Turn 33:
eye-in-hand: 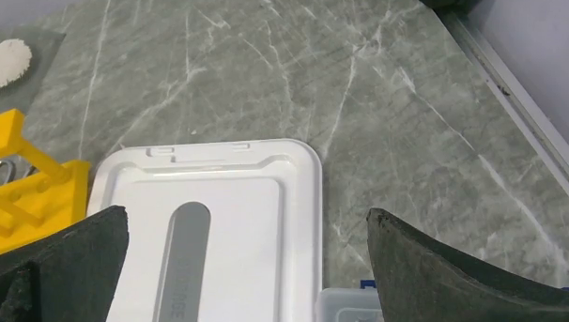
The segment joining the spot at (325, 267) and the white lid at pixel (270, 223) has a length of 5.5 centimeters.
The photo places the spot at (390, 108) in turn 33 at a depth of 37.3 centimeters.
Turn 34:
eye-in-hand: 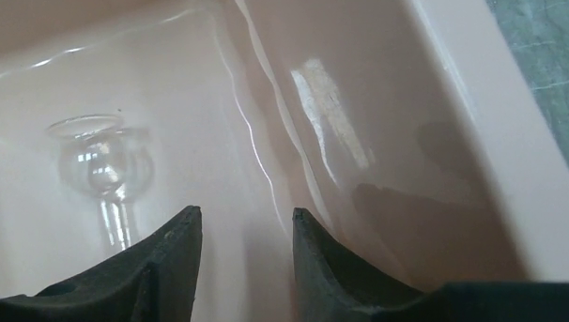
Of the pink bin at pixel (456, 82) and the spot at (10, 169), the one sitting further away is the spot at (10, 169).
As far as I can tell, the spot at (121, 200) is 19.3 centimeters from the camera.
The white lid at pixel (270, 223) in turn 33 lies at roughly 32.6 centimeters from the camera.
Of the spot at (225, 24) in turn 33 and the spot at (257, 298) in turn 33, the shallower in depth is the spot at (257, 298) in turn 33.
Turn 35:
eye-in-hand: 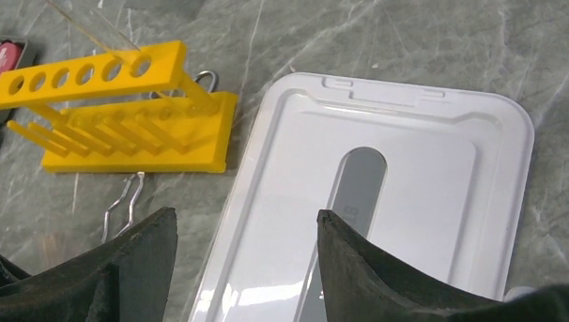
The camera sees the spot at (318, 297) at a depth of 30.3 centimeters.
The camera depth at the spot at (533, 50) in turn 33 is 38.0 centimeters.
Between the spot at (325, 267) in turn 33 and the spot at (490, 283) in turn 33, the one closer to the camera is the spot at (490, 283) in turn 33.
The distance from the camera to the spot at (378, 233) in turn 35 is 30.3 centimeters.
